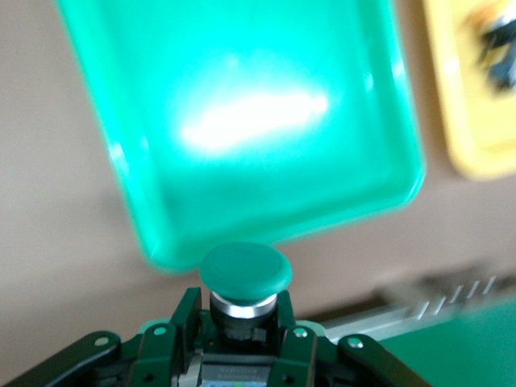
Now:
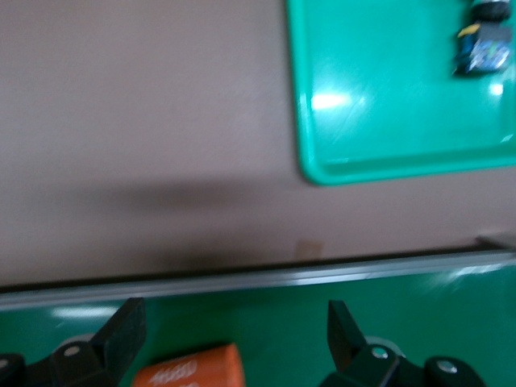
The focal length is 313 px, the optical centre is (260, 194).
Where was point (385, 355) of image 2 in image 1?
on the gripper
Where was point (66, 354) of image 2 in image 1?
on the gripper
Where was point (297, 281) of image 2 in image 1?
out of view
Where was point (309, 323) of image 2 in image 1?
out of view
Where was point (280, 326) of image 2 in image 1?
out of view
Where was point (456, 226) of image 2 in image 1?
[348, 279]
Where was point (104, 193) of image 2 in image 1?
out of view
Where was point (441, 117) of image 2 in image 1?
[303, 167]
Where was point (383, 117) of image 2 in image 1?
[236, 179]
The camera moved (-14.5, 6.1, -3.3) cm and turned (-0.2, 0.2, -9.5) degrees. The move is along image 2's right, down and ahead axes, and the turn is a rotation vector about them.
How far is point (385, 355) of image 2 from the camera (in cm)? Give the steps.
Same point in image 1: it moves with the camera, so can't triangulate
Depth: about 10.1 cm
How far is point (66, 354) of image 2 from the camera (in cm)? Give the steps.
Same point in image 1: it moves with the camera, so can't triangulate
Depth: about 10.3 cm
